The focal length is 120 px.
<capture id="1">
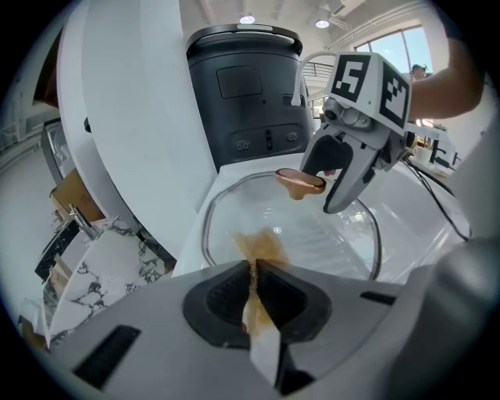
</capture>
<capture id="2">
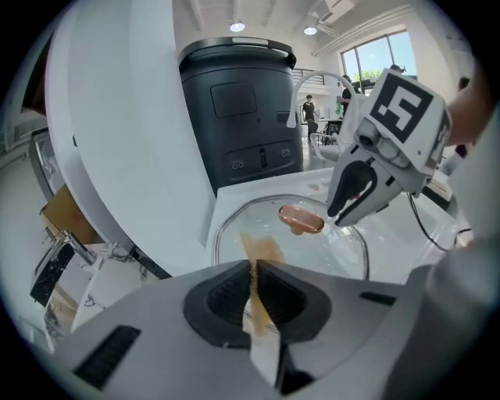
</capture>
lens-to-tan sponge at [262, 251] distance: 118 mm
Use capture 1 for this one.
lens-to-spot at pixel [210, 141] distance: 444 mm
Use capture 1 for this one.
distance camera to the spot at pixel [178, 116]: 215 mm
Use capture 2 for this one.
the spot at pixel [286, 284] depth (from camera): 62 mm
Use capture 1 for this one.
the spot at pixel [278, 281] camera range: 71 mm
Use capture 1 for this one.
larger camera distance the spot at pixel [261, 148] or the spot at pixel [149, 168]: The spot at pixel [261, 148]
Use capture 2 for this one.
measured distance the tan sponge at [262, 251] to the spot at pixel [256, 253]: 7 mm
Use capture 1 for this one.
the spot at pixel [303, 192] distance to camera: 151 mm
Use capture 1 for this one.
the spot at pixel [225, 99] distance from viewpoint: 361 mm
